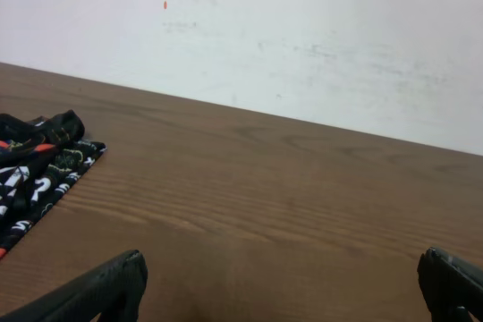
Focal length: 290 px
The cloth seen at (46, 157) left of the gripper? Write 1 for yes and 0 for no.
1
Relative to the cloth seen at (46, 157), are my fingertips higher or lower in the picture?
lower
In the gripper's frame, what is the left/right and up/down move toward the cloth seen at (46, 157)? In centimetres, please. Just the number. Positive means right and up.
(-27.5, -7.0)
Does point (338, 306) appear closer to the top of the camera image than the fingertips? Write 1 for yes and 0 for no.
0
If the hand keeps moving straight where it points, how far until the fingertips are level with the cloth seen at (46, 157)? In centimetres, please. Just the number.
22.9
